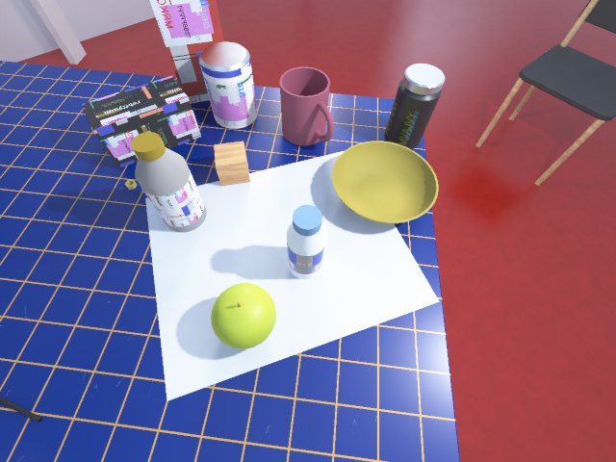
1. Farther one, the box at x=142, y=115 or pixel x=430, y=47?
pixel x=430, y=47
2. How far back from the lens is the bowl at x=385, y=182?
roughly 47.6 cm
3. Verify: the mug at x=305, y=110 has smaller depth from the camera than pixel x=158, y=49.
yep
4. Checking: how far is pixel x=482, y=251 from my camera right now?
roughly 149.2 cm
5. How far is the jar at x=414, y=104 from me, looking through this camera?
roughly 44.1 cm
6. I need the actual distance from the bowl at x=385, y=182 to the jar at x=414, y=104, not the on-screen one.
roughly 11.5 cm
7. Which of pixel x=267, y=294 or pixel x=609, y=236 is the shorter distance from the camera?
pixel x=267, y=294
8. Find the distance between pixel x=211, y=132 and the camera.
roughly 52.9 cm
